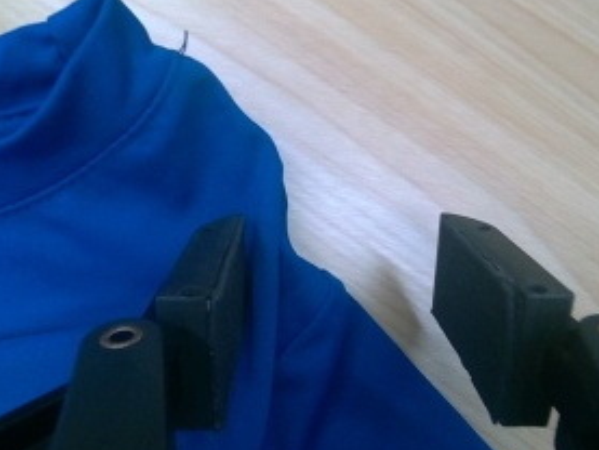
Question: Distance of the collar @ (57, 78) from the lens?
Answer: 0.098 m.

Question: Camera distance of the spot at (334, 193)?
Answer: 0.123 m.

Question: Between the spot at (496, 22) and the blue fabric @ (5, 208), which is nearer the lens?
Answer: The blue fabric @ (5, 208).

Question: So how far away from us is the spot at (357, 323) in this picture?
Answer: 0.101 m.

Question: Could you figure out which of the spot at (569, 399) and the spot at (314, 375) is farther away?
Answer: The spot at (314, 375).

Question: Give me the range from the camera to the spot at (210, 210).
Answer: 0.099 m.

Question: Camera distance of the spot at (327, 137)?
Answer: 0.127 m.

